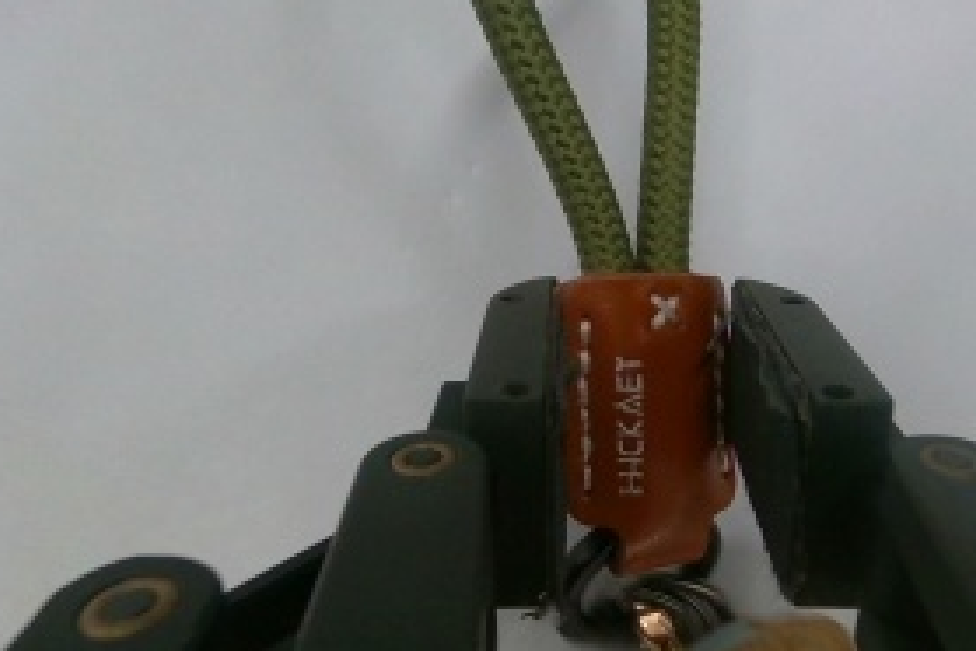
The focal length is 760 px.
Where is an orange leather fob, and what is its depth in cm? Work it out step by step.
Location: (645, 453)
Edge pixels: (639, 273), (654, 567)
Span in pixels = √((654 − 639)² + (567 − 273)²) = 294 px
Actual span ≈ 3.7 cm
Distance = focal length × actual span / span in pixels = 760 × 3.7 / 294 = 9.6 cm
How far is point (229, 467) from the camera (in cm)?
12.3
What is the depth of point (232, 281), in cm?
12.3
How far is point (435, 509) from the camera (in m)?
0.068
